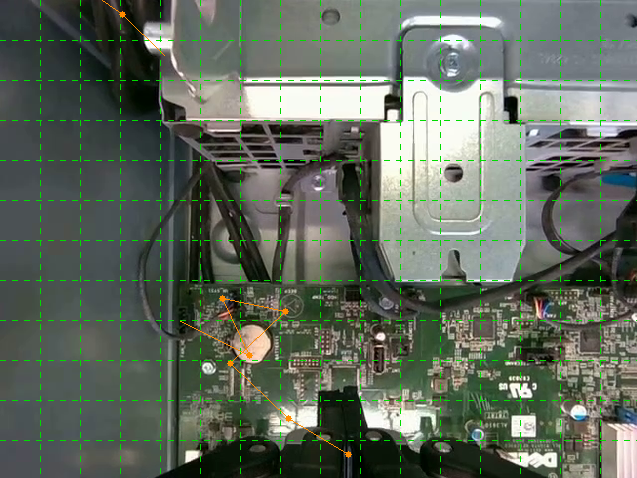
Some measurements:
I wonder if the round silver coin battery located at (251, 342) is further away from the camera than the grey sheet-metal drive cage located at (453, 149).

Yes

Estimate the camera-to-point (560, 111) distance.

5.2 in

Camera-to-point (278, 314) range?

8.3 in

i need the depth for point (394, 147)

5.1 in

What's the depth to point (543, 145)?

6.3 in

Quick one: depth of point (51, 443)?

4.3 in

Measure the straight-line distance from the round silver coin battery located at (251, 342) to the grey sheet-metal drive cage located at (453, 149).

5.4 in

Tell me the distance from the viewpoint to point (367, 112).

5.2 in

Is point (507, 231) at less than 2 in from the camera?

No

